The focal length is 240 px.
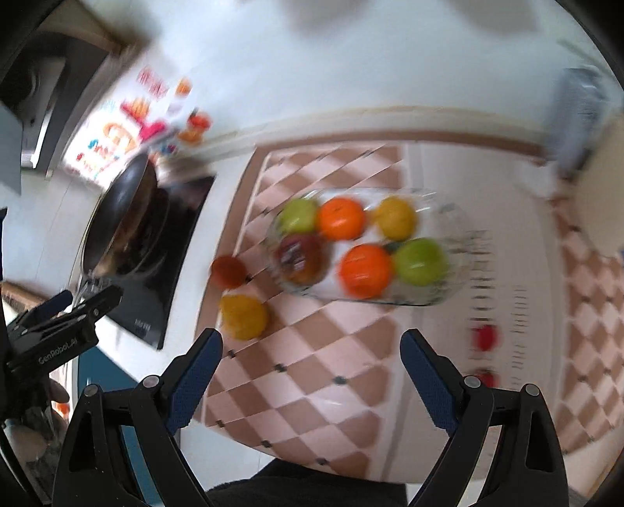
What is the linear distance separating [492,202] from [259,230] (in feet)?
1.240

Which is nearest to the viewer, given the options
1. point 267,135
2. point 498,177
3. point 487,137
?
point 498,177

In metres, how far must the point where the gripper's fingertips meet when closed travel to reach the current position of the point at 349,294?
0.160

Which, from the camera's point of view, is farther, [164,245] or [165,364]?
[164,245]

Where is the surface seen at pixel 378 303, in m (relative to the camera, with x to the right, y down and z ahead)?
(0.077, 0.044, 0.263)

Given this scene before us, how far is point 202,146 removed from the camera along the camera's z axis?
1.625 feet

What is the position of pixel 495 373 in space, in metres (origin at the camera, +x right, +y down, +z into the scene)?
(0.225, 0.131, 0.205)

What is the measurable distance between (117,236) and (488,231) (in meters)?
0.576

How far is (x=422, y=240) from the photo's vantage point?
0.243 meters

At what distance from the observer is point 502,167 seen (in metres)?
0.284

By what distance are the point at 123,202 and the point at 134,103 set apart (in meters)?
0.256

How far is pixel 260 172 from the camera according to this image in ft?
1.453

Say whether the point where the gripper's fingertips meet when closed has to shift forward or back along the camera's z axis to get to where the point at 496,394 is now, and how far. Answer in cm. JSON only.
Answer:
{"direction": "back", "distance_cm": 7.3}

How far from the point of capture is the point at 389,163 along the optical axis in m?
0.355

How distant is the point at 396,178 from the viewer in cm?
34.1

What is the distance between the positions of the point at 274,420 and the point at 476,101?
592 mm

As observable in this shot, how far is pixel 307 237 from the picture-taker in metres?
0.279

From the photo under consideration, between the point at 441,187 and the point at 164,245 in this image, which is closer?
the point at 441,187

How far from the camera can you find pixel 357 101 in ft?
1.136

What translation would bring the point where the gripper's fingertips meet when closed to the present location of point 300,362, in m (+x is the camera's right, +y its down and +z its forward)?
(-0.013, 0.090, 0.165)

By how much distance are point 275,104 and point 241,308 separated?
1.209ft

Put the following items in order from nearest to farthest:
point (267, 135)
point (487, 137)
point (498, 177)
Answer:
point (498, 177) < point (487, 137) < point (267, 135)

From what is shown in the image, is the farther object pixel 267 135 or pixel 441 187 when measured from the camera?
pixel 267 135

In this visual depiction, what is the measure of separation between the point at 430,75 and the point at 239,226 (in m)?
0.419

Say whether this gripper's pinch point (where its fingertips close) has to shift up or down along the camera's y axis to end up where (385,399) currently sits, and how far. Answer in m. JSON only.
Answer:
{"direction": "down", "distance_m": 0.124}

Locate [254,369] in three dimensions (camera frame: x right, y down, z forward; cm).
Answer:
(-7.7, 14.7, 30.9)

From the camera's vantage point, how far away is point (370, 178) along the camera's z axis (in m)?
0.356
